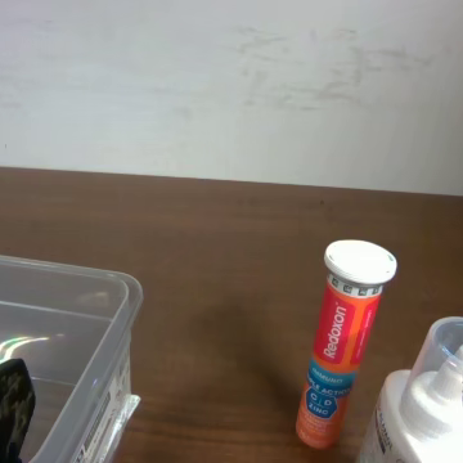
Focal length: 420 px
- Is the container at column 360, row 264 rightward of where the gripper currently is?
- Yes
- Is the white spray bottle rightward of where the gripper currently is?
- Yes
- Going 0.05 m along the direction the fingers point: short of the container at column 360, row 264 still?
- Yes
- distance from camera to the white spray bottle? (Unit: meters)
- Approximately 0.165 m
- Operator here: in the gripper camera, should I jog up or down to aim at the white spray bottle?
- Down
